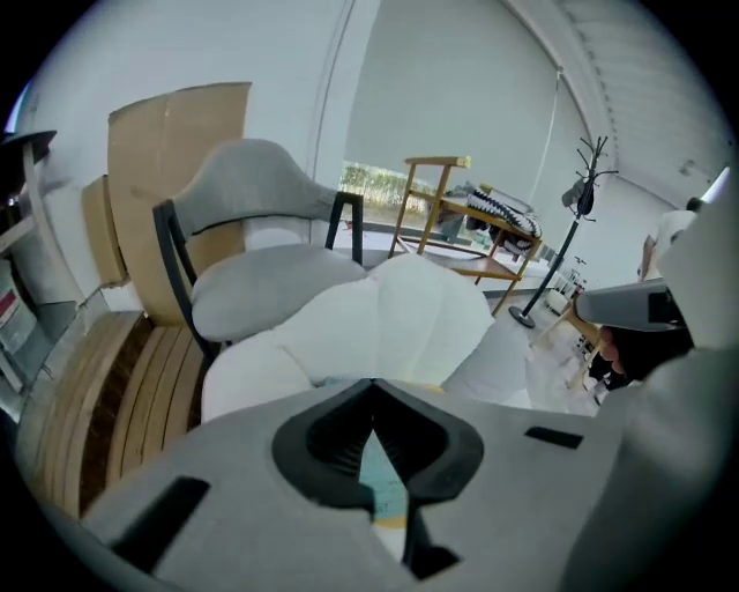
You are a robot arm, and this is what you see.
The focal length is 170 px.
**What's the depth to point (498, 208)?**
20.8 in.

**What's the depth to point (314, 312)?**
12.5 in.

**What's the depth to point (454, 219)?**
32.1 in.

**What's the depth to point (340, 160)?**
21.8 in.

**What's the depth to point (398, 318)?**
17.0 in.

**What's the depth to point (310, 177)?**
22.1 in.

